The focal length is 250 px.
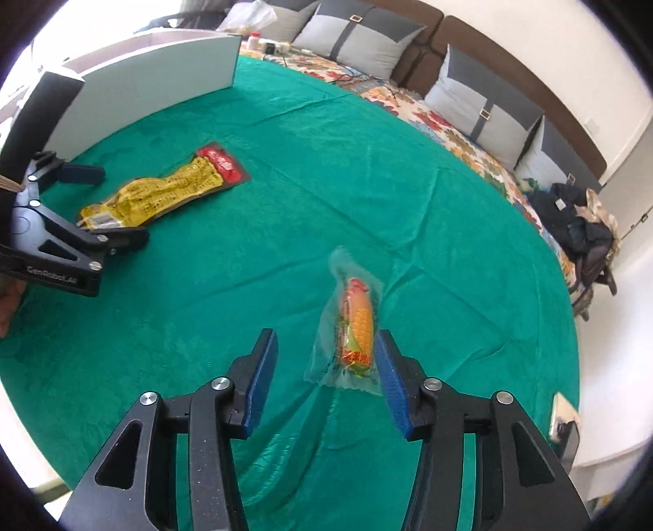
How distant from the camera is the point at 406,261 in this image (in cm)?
21.3

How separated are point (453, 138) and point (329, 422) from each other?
1008 millimetres

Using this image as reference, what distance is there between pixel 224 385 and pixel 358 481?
0.11 metres

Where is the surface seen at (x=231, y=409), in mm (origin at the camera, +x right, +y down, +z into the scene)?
(-29, 44, 67)

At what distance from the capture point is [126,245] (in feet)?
0.41

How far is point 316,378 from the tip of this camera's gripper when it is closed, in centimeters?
2.9

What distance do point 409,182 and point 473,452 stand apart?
0.30 meters

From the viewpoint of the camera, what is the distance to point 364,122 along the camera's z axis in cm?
35.8

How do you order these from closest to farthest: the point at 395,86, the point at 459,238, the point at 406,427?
1. the point at 406,427
2. the point at 459,238
3. the point at 395,86

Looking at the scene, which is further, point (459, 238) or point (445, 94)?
point (445, 94)

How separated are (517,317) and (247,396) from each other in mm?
306

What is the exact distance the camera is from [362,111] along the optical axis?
386mm

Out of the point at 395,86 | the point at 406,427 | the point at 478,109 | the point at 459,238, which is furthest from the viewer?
the point at 395,86

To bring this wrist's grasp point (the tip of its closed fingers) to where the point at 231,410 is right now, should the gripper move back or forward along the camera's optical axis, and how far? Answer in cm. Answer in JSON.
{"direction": "back", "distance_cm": 6.3}

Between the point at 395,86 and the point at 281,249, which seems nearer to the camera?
the point at 281,249

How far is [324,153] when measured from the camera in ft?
0.87

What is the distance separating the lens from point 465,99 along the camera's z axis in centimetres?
81.7

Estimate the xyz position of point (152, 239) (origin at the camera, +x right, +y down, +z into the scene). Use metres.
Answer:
(-0.120, -0.022, 0.147)

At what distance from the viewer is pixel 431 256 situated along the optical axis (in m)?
0.23

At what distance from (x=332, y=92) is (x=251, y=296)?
44.4 centimetres

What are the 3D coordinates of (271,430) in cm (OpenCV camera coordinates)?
(-2.8, 8.7, 11.5)

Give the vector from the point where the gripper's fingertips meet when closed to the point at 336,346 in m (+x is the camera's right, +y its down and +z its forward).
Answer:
(0.007, 0.012, 0.024)

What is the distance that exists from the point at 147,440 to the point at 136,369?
8.2 centimetres

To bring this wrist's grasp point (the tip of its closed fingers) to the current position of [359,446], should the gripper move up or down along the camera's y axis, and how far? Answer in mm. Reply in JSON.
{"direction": "down", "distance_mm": 68}

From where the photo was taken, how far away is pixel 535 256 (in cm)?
35.0

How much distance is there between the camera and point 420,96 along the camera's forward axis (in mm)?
978
